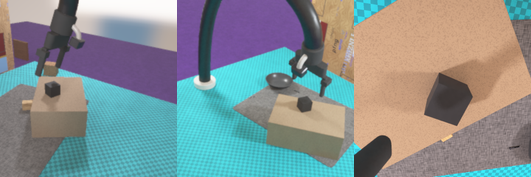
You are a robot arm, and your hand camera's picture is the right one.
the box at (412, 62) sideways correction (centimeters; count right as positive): -5.2
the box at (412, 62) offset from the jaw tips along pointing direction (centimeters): 6.1
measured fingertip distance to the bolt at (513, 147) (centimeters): 28.6
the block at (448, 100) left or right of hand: left
